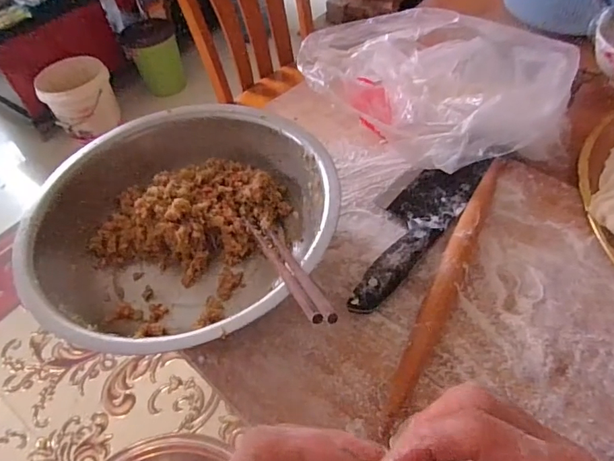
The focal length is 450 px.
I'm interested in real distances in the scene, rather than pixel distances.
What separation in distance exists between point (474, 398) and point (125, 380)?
114.6 cm

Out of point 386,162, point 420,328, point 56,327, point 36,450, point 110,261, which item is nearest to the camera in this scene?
point 56,327

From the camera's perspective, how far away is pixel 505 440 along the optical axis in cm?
18.4

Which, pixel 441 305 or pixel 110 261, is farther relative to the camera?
pixel 110 261

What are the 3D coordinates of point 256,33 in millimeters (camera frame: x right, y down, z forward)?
(-136, -535, 1234)

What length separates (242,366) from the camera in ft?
1.257

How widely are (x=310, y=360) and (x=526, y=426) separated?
0.206 m

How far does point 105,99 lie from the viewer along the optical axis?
1719 mm

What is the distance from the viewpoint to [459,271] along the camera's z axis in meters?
0.399

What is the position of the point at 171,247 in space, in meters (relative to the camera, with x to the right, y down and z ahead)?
(-0.134, 0.017, 0.449)

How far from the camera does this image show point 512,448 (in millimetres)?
182

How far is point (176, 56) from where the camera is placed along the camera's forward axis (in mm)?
1953

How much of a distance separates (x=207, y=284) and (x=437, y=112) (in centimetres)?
31.0

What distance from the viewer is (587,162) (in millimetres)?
501

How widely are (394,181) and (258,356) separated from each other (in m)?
0.239

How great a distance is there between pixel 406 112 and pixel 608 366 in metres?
0.310

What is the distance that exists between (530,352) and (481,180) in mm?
182

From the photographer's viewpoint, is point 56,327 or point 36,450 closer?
point 56,327

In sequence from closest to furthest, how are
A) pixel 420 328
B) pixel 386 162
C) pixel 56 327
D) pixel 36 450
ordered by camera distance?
pixel 56 327
pixel 420 328
pixel 386 162
pixel 36 450

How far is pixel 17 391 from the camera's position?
3.941ft

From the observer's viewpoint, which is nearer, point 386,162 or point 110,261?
point 110,261

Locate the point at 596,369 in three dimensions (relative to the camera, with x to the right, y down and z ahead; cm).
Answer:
(22.8, 10.9, 35.8)

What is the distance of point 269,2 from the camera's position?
1.217 meters
